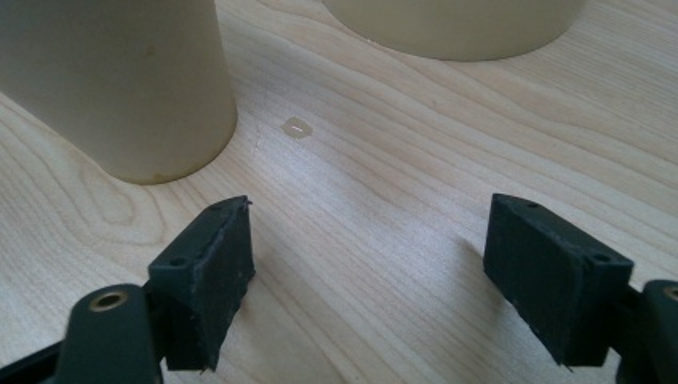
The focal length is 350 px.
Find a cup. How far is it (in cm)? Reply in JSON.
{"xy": [448, 29], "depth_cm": 13.8}
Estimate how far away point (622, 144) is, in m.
0.126
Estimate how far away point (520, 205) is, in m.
0.081
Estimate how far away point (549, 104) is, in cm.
13.6
